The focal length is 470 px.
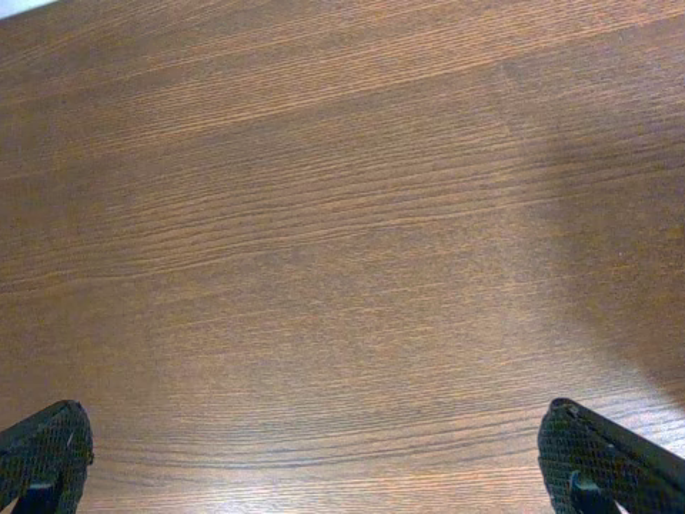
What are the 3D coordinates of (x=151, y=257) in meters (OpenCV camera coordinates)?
(-0.155, 0.001, 0.369)

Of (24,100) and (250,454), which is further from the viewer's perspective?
(24,100)

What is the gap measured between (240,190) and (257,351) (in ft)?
0.411

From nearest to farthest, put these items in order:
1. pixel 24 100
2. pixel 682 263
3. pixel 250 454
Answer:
pixel 682 263
pixel 250 454
pixel 24 100

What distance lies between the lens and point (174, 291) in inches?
14.35

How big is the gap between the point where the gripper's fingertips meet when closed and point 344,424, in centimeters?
26.1

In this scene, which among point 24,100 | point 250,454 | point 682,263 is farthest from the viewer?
point 24,100

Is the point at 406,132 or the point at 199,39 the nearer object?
the point at 406,132

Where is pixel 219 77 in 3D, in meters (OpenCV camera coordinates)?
(-0.099, -0.142, 0.364)

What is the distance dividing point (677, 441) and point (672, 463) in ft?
0.996

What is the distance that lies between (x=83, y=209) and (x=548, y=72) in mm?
376

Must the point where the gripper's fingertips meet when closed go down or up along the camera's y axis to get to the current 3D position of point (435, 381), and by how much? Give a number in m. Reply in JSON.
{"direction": "down", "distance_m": 0.054}

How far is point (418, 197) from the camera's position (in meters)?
0.336

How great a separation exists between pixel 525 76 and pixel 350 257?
6.92 inches

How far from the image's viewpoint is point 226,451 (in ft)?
1.161

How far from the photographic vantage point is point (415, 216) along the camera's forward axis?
336mm

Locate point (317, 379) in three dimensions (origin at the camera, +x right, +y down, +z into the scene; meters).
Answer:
(-0.019, 0.091, 0.344)

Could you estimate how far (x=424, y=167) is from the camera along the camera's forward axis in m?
0.336

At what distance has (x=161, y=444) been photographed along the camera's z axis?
1.191ft

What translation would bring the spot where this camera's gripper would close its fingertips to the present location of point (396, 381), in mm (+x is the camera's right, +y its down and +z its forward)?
(44, 56, 240)

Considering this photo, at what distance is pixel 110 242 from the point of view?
1.231ft

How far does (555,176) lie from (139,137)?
32.0cm

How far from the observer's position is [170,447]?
0.362m

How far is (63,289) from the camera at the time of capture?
381 mm

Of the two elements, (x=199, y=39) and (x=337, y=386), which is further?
(x=199, y=39)

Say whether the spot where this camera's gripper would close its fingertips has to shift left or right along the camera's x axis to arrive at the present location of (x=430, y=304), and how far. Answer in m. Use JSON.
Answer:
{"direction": "right", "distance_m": 0.068}

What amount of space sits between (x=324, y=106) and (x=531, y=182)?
0.518ft
